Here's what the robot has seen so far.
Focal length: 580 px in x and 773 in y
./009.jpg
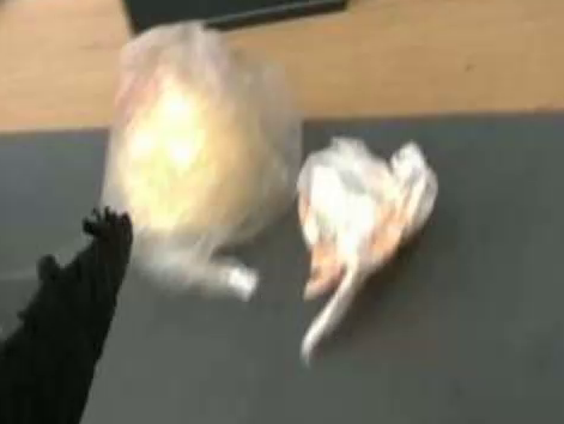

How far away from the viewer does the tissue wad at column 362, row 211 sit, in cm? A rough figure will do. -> 25 cm.
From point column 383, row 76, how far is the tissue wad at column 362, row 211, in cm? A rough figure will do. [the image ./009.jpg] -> Just about 17 cm.
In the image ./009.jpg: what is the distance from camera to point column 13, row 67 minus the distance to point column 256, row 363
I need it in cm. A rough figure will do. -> About 33 cm further away.
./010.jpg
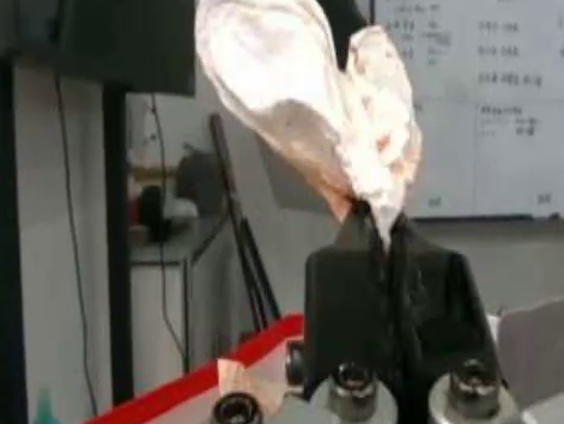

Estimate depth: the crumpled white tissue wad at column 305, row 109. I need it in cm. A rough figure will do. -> Maybe 13 cm.
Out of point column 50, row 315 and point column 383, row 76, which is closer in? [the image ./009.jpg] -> The closer one is point column 50, row 315.
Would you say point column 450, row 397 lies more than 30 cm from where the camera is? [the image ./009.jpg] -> nope
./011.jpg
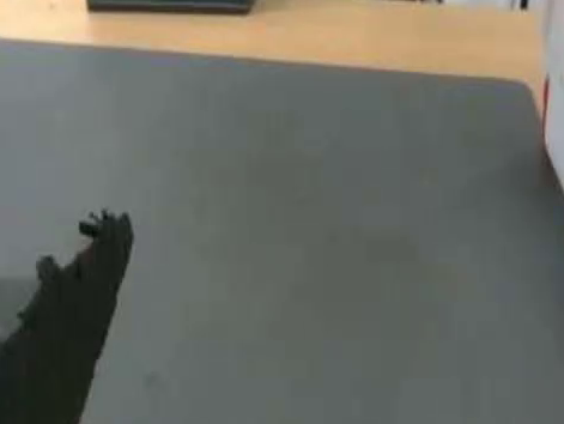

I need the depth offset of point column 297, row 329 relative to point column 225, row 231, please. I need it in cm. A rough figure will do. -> That's about -7 cm.
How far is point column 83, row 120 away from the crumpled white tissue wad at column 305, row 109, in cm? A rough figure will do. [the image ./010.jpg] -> The distance is about 128 cm.
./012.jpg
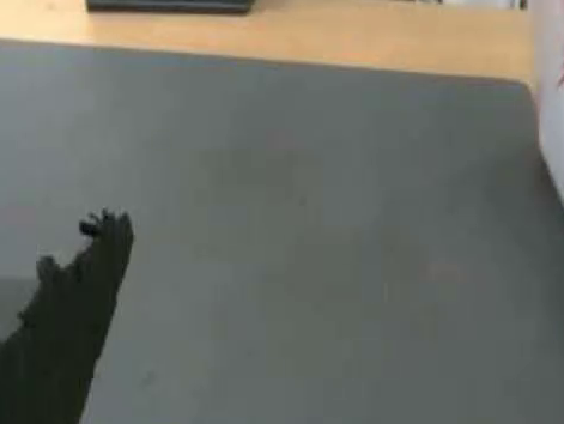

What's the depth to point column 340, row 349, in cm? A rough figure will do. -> The depth is 28 cm.
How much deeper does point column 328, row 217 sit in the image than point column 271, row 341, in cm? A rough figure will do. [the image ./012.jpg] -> Roughly 8 cm farther from the camera.
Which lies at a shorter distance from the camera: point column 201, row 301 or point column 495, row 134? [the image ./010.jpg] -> Point column 201, row 301.
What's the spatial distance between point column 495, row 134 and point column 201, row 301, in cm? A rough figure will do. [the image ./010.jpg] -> ~153 cm
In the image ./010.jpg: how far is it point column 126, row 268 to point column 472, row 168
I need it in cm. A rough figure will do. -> Looks like 190 cm.
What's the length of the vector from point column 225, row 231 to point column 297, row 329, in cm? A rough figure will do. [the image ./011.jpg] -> I get 9 cm.
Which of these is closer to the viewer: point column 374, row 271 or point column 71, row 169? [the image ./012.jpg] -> Should be point column 374, row 271.
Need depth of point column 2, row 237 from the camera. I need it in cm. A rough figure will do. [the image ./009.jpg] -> Roughly 38 cm.
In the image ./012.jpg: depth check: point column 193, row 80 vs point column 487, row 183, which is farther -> Looks like point column 193, row 80.
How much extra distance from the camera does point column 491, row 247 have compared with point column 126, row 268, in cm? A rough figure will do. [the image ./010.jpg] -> Point column 491, row 247 is farther by 155 cm.
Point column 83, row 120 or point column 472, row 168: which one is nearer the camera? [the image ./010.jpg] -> Point column 83, row 120 is closest.
